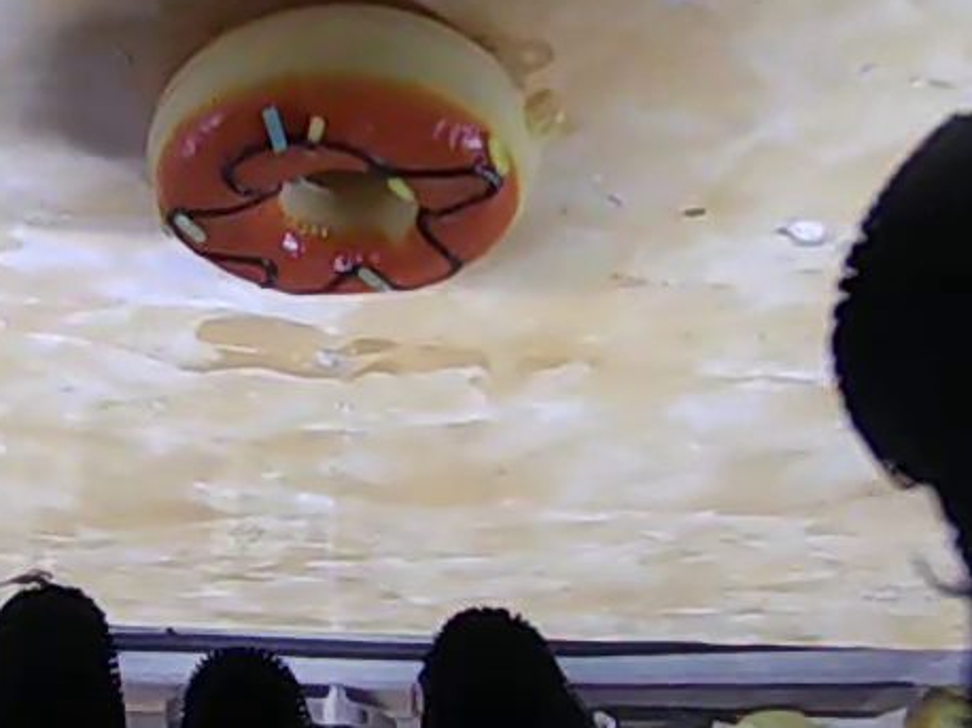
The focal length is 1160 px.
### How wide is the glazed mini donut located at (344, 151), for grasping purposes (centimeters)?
around 4.6 cm

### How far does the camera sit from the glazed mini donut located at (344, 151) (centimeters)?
around 13.4 cm

